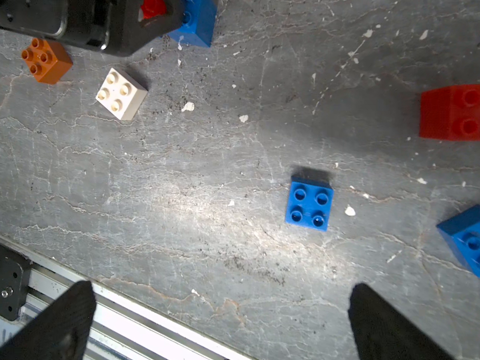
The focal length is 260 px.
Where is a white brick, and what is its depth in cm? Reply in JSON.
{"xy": [120, 95], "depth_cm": 22.9}
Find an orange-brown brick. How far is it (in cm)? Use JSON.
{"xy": [45, 56], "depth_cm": 24.7}
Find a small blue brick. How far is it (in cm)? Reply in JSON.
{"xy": [478, 235], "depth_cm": 17.7}
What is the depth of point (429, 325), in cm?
20.4
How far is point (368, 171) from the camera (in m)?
0.21
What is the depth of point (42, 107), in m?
0.28
